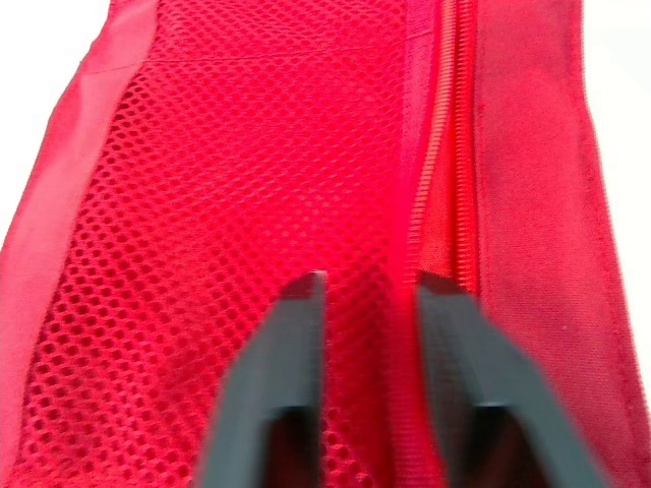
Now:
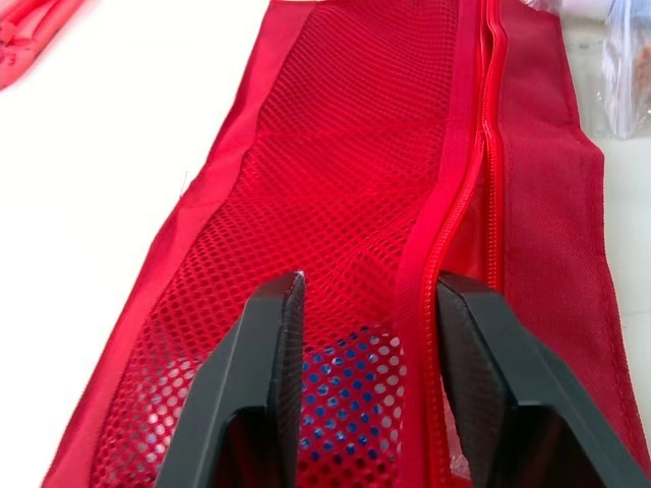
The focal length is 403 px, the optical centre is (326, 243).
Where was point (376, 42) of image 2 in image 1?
out of view
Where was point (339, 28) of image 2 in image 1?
out of view
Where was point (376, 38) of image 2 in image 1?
out of view
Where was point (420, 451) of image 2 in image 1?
on the gripper
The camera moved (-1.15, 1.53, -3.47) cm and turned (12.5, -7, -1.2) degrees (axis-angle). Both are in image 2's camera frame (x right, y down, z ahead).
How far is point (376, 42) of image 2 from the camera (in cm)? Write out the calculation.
In image 1: out of view, so can't triangulate
Depth: about 19.2 cm
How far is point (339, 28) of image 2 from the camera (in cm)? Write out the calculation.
In image 1: out of view, so can't triangulate
Depth: about 19.7 cm
